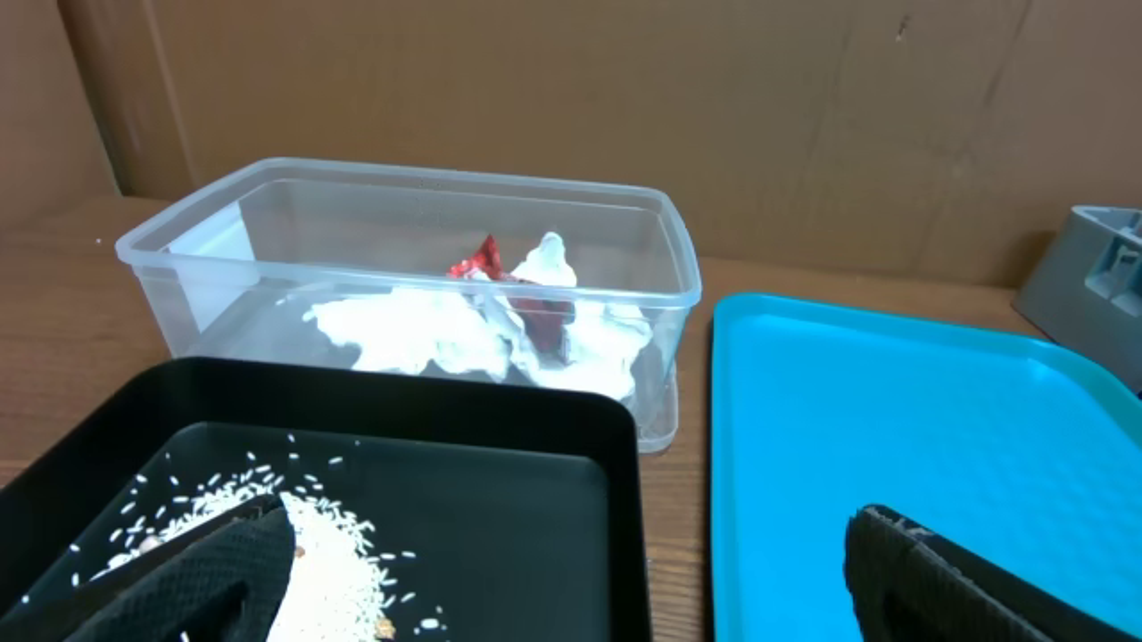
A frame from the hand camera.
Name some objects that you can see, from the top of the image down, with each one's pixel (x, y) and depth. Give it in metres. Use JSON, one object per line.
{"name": "clear plastic container", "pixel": [595, 288], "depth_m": 0.488}
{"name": "gray plastic device", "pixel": [1085, 293], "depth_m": 0.483}
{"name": "red wrapper", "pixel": [545, 321], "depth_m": 0.307}
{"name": "crumpled white tissue", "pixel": [402, 330], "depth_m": 0.317}
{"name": "blue tray", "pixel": [1025, 453], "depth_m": 0.376}
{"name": "black tray", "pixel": [509, 514], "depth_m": 0.300}
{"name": "white grain pile", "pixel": [336, 587], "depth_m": 0.256}

